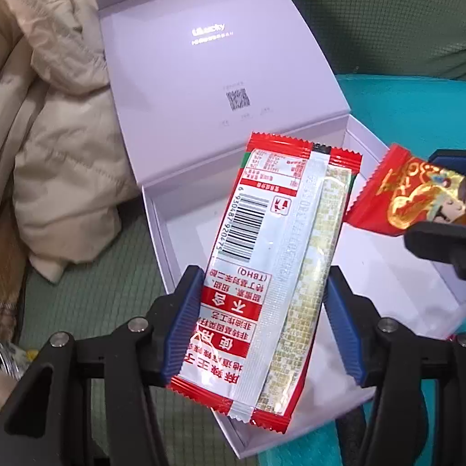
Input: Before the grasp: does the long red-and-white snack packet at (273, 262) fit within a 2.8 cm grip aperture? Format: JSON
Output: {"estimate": false}
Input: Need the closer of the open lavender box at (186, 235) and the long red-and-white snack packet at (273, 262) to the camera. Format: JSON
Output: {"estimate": "long red-and-white snack packet"}
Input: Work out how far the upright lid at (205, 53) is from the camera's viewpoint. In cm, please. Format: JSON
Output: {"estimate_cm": 24.5}
